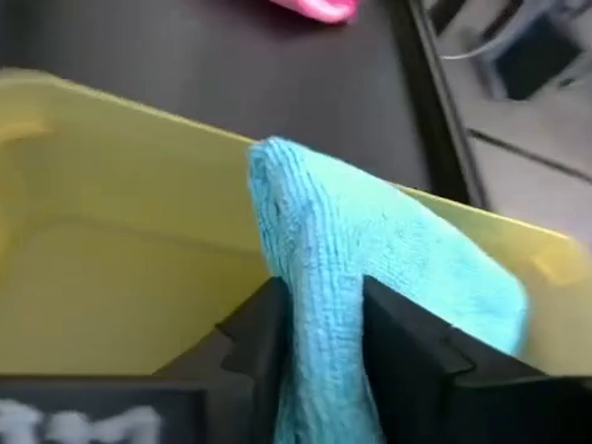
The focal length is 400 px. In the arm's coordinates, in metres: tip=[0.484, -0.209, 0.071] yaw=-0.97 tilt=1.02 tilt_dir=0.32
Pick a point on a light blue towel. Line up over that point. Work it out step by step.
Light blue towel: at (379, 267)
Going straight down, the gripper lands at: (319, 291)
Error right in the picture ≈ 0.013 m
Error up in the picture ≈ 0.005 m
Picture right, in the arm's axes = (cos(yaw), sin(yaw)) = (cos(-0.97), sin(-0.97)) = (0.565, -0.825)
Picture up, in the arm's axes = (-sin(yaw), cos(yaw)) = (0.825, 0.565)
Move = error right × picture right + error up × picture up = 0.013 × (0.565, -0.825) + 0.005 × (0.825, 0.565) = (0.011, -0.008) m
Target = tip + move = (0.484, -0.209) + (0.011, -0.008) = (0.495, -0.217) m
Distance to move = √(0.011² + (-0.008)²) = 0.014 m
Lined up before the move (within 0.02 m)? 0.014 < 0.02, so yes
